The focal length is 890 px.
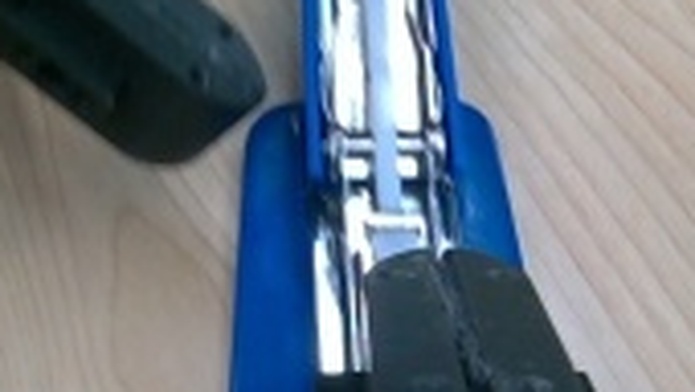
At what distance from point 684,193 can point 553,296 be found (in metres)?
0.037

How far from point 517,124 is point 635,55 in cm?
3.4

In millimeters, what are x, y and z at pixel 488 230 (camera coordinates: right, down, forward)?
(26, 6, 161)

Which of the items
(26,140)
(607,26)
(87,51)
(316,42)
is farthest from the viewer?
(607,26)

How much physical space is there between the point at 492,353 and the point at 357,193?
6.7 centimetres

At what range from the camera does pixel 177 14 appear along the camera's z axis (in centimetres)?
13.8

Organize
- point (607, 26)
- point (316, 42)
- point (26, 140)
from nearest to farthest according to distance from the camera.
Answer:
point (316, 42)
point (26, 140)
point (607, 26)

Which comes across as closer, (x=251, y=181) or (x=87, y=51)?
(x=87, y=51)

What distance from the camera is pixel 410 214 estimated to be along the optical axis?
140 mm

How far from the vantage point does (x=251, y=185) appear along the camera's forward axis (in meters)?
0.166

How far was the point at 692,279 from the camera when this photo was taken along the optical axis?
0.170 meters

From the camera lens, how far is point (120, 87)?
0.446 feet

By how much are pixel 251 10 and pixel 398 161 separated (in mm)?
72

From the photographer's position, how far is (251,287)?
0.510 ft

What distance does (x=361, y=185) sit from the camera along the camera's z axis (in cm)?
14.3

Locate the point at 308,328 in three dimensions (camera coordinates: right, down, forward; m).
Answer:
(-0.007, 0.023, 0.149)

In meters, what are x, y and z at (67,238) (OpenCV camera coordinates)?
(-0.053, 0.008, 0.170)

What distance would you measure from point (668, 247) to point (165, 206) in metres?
0.099

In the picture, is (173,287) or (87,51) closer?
(87,51)

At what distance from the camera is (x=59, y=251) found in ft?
0.554

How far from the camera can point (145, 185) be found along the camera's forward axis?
0.177 m

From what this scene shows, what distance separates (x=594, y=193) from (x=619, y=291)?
2.2 cm

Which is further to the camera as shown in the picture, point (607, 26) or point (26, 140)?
point (607, 26)
